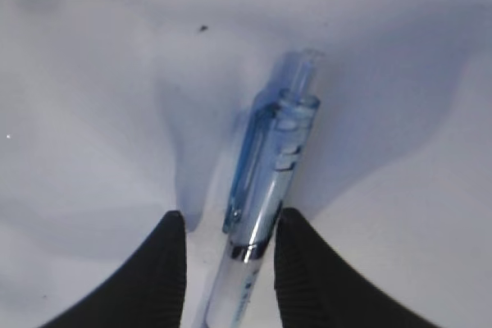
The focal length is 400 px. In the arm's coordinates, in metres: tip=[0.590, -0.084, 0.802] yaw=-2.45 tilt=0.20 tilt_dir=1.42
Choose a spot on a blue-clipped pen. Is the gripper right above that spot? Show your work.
Blue-clipped pen: pixel (264, 193)
Going straight down, the gripper lands at: (227, 221)
Gap right in the picture ≈ 0.010 m
Gap up in the picture ≈ 0.015 m
Picture right, in the arm's axes = (cos(yaw), sin(yaw)) = (cos(-2.45), sin(-2.45)) = (-0.770, -0.638)
Picture up, in the arm's axes = (-sin(yaw), cos(yaw)) = (0.638, -0.770)
Move = gap right * picture right + gap up * picture up = 0.010 * (-0.770, -0.638) + 0.015 * (0.638, -0.770) = (0.002, -0.018) m
Target = tip + move = (0.590, -0.084) + (0.002, -0.018) = (0.592, -0.102) m
Length of the move = sqrt(0.002^2 + (-0.018)^2) = 0.018 m
Lined up (within 0.02 m)? 0.018 < 0.02, so yes
